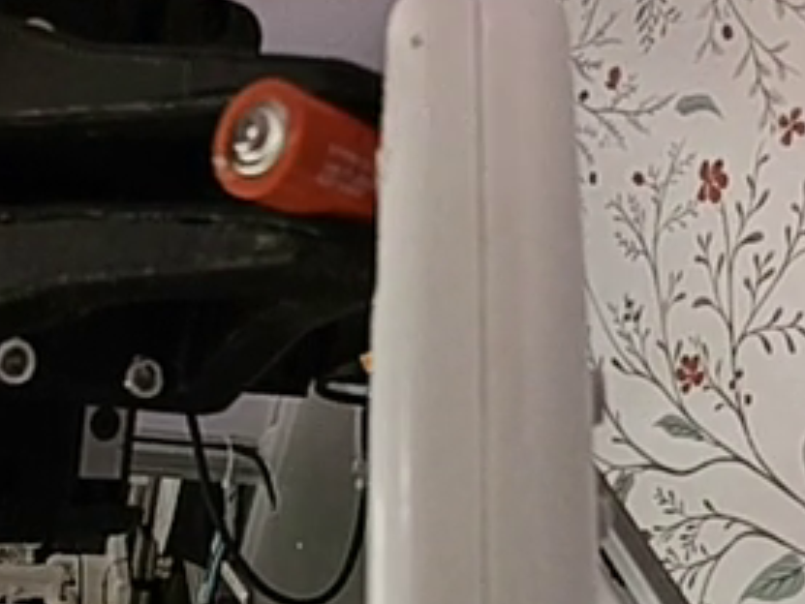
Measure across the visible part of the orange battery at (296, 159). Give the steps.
Actual size ≈ 1.0 cm
Edge pixels: (284, 212), (313, 94)
Apparent size = √((313 − 284)² + (212 − 94)²) = 122 px
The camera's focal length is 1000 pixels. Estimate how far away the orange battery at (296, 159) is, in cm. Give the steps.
Distance from the camera = focal length × actual size ÷ apparent size = 1000 × 1.0 ÷ 122 = 8.2 cm
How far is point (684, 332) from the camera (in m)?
0.390
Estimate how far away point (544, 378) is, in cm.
7.0
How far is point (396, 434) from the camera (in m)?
0.069
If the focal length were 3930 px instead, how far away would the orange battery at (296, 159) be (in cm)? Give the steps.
Distance from the camera = focal length × actual size ÷ apparent size = 3930 × 1.0 ÷ 122 = 32.2 cm
